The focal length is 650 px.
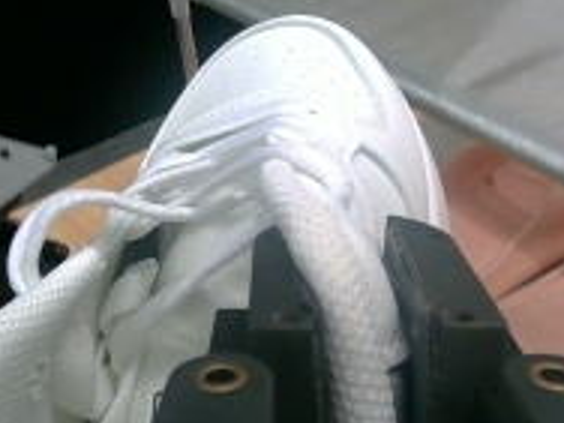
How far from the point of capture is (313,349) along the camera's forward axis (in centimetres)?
7.8

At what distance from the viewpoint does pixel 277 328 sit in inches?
3.04

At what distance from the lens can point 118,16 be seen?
1.356m

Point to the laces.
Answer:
(154, 214)

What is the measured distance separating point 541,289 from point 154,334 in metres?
0.312

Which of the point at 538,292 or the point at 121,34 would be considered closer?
the point at 538,292

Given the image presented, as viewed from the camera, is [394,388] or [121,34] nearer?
[394,388]

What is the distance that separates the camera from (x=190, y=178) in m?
0.148

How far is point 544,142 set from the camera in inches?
9.93

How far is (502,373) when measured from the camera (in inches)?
2.79

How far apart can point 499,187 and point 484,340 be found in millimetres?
423

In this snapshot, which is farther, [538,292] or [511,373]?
[538,292]

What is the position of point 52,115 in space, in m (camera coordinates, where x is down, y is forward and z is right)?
(-0.202, 1.389, -0.484)

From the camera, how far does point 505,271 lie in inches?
16.03

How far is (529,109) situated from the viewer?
27.2 centimetres

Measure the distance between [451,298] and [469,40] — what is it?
26.8 cm

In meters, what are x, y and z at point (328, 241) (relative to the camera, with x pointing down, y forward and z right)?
(0.004, 0.092, 0.007)
